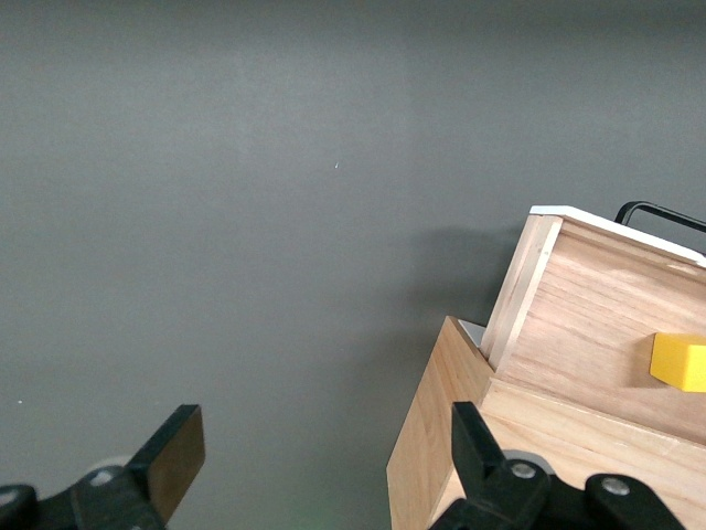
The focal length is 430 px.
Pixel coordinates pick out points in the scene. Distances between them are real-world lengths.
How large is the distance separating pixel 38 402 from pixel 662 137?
0.955 metres

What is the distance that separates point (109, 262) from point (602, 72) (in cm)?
69.7

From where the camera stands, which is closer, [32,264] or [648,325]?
[648,325]

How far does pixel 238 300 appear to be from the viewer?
0.601 m

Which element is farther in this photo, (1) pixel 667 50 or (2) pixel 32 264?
(2) pixel 32 264

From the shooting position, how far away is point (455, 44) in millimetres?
528

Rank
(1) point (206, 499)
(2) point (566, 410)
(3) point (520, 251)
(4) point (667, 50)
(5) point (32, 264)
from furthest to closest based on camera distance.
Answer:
(1) point (206, 499)
(5) point (32, 264)
(4) point (667, 50)
(3) point (520, 251)
(2) point (566, 410)

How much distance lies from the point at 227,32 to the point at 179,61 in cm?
7.2

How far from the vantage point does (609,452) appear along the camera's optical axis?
403mm

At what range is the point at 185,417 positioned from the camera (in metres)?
0.138

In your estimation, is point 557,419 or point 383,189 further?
point 383,189

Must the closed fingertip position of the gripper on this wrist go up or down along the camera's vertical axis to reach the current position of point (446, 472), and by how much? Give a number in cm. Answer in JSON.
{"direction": "down", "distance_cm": 13.8}

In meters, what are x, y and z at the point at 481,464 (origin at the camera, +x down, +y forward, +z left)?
(0.053, 0.115, -0.034)

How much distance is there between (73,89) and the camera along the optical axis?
0.544m

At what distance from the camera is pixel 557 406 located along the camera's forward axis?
39.5 cm

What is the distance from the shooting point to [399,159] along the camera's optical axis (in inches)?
21.96

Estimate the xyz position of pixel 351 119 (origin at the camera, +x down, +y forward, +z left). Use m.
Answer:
(-0.192, 0.548, 0.007)

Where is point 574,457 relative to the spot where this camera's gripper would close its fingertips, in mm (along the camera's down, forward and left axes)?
(117, 240, -218)

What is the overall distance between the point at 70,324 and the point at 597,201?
755 millimetres

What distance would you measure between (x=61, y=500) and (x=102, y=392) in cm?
62.5

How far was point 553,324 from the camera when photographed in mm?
473

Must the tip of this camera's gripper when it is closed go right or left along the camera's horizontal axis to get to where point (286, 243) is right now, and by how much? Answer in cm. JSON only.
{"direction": "left", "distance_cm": 8.5}

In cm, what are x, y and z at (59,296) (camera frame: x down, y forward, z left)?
(3.8, 60.3, 42.3)

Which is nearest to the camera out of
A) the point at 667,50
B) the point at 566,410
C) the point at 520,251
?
the point at 566,410

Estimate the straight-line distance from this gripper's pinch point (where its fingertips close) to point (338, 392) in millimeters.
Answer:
479

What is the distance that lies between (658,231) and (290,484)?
646 mm

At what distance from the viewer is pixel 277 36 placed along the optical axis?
529mm
